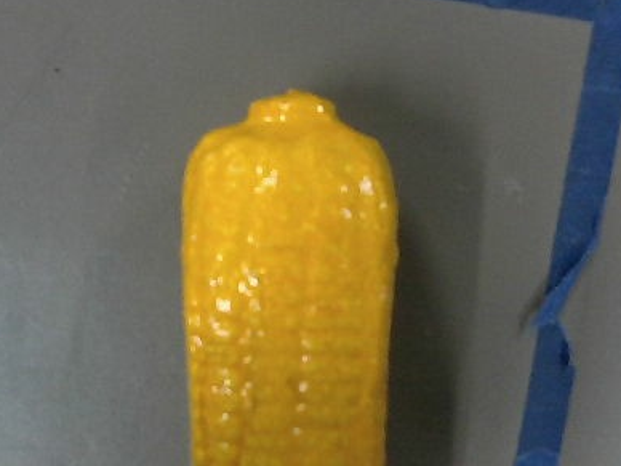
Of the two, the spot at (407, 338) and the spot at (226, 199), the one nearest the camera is the spot at (226, 199).
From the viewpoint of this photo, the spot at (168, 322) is 166mm away.
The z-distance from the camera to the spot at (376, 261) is 129mm.
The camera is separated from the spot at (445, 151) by 162mm.
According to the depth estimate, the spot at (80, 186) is 164mm from the camera.
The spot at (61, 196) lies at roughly 164mm from the camera.
